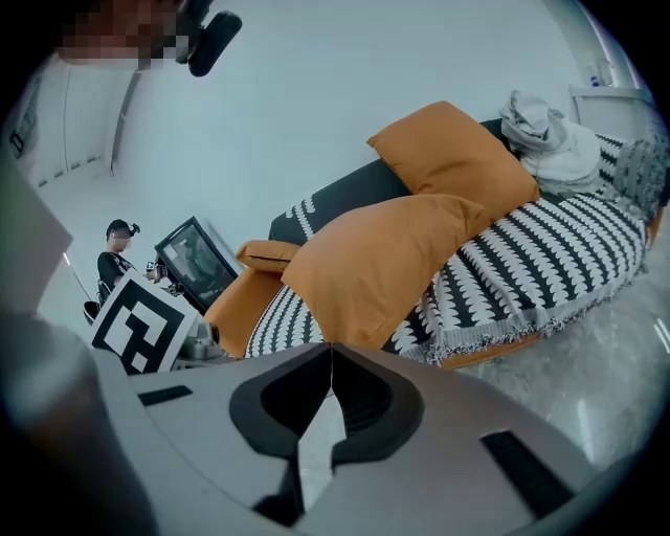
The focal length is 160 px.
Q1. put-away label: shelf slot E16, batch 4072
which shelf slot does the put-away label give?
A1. slot E16

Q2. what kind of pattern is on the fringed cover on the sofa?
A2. it has black and white stripes with jagged, zigzag-like edges.

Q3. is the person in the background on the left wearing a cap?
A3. yes, they're wearing a dark cap.

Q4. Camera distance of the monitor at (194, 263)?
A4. 97.5 cm

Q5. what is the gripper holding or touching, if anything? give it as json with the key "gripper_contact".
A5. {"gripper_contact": "orange cushion"}

